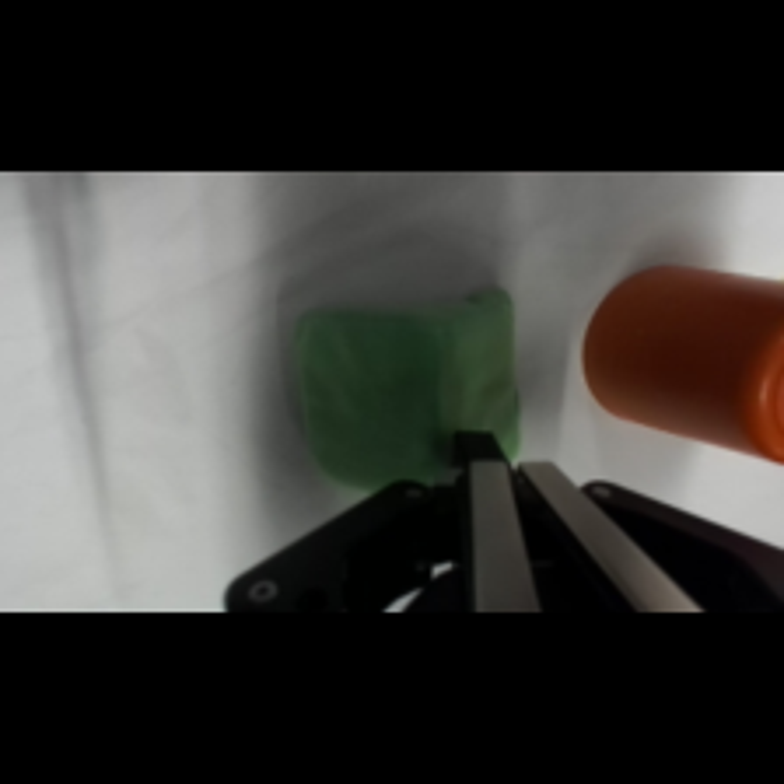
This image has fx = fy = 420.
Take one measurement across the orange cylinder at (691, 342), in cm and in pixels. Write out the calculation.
Physical size ~ 6.9 cm
Edge pixels: (677, 432), (704, 270)
Apparent size = sqrt((704 - 677)**2 + (432 - 270)**2) = 164 px
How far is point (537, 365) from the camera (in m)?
0.209
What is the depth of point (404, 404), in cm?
16.1
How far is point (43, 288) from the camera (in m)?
0.176
